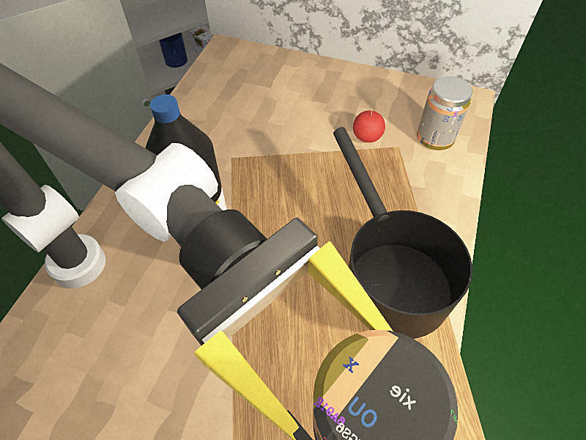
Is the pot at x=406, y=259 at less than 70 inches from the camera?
Yes.

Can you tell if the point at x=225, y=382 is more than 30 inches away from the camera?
No.

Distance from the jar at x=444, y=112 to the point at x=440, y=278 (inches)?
Roughly 11.7 inches.

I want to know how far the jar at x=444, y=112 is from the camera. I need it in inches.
Roughly 31.8 inches.

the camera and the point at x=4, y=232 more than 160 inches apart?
No.

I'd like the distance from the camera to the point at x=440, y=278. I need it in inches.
Roughly 28.6 inches.

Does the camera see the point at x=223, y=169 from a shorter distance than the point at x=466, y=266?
No.

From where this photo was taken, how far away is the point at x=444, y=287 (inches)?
Roughly 28.2 inches.

